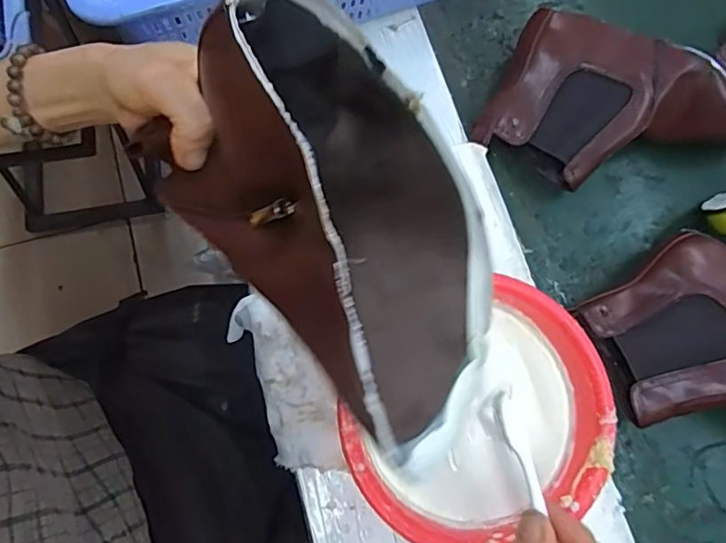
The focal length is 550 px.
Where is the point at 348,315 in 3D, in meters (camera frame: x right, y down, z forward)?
(-0.006, 0.016, 0.219)

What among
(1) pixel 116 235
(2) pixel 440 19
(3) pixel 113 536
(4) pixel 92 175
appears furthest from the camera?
(4) pixel 92 175

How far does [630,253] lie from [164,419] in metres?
0.47

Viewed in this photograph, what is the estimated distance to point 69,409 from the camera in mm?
346

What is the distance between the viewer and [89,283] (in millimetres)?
1234

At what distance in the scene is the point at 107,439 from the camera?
1.163 feet

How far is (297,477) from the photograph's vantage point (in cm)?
46.0

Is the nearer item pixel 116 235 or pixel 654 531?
pixel 654 531

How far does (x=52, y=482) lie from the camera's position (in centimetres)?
28.5

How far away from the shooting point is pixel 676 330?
1.570 feet

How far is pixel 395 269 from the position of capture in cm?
30.3

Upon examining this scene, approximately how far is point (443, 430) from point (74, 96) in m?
0.30

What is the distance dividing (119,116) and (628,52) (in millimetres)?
454

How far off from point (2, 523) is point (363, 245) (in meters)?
0.20

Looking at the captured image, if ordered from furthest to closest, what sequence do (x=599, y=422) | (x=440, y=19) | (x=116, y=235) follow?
(x=116, y=235), (x=440, y=19), (x=599, y=422)

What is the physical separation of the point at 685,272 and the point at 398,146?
1.144ft

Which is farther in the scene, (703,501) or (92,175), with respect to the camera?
(92,175)

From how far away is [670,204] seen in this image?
0.57 metres

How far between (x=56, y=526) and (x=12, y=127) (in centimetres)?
23.1

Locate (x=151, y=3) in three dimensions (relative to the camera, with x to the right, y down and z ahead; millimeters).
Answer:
(-150, -191, 371)

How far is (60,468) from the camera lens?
306mm

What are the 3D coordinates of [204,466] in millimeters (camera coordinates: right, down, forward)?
(-140, 169, 500)

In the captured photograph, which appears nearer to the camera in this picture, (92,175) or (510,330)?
(510,330)
